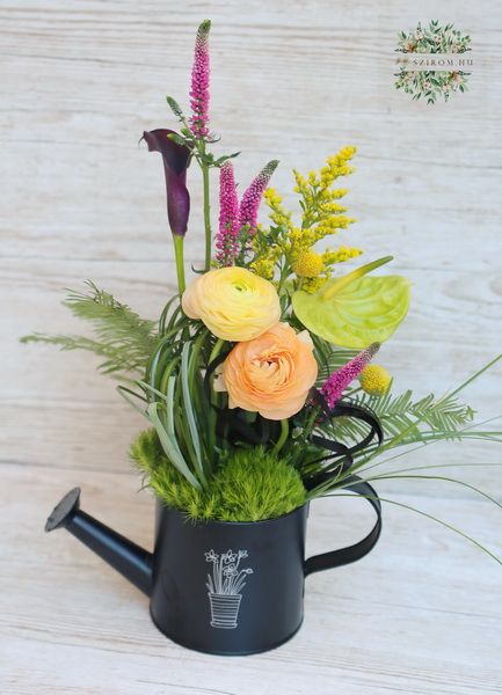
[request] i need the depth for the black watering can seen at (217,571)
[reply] From the lens, the black watering can seen at (217,571) is about 84.0 centimetres away.
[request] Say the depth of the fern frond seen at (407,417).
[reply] The fern frond seen at (407,417) is at a depth of 92.2 centimetres.
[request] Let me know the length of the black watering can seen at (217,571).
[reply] The maximum extent of the black watering can seen at (217,571) is roughly 21.6 centimetres.
